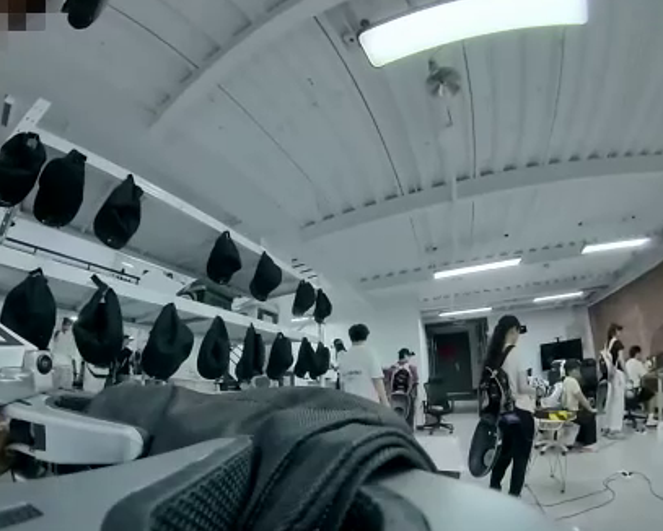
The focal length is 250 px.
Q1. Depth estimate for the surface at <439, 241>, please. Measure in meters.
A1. About 3.509 m.

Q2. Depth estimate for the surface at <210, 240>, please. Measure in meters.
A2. About 1.185 m.

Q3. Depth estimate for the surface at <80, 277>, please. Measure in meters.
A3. About 0.489 m.

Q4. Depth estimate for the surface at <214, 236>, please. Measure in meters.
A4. About 1.163 m.

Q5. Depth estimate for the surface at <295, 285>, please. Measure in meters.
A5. About 1.788 m.

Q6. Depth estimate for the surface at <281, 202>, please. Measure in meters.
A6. About 2.608 m.

